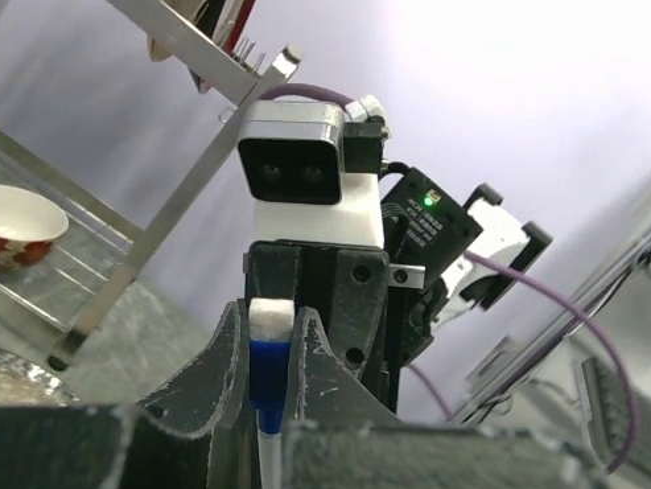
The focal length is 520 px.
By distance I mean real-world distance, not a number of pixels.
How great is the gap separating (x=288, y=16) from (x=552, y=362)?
2.249ft

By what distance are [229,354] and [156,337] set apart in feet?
2.169

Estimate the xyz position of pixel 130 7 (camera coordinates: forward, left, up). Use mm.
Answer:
(448, 172, 208)

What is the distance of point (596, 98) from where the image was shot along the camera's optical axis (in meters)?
0.819

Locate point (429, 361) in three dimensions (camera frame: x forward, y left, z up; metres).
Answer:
(0.911, -0.182, -0.205)

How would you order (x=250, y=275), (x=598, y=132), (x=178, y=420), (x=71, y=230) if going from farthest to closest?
(x=598, y=132)
(x=71, y=230)
(x=250, y=275)
(x=178, y=420)

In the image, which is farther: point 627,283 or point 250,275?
point 627,283

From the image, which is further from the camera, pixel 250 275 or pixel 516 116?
pixel 516 116

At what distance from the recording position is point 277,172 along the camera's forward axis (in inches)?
8.41

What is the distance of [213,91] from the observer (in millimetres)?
820

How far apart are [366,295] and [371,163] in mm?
56

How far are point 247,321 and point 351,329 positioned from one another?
0.080 m

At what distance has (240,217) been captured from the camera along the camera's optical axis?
2.797ft

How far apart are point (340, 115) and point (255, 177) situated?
0.044 metres

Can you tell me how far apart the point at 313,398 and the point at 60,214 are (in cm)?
60.2

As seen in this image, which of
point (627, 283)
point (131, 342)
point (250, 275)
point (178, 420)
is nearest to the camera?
point (178, 420)

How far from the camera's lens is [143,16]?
450mm

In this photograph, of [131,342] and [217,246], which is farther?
[217,246]

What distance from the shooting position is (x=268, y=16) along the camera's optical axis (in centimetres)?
79.8

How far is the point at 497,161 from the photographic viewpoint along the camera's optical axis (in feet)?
2.733

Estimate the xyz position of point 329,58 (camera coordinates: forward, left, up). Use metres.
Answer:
(0.807, -0.006, 0.287)

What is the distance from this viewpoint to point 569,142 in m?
0.829

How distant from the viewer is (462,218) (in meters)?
0.281
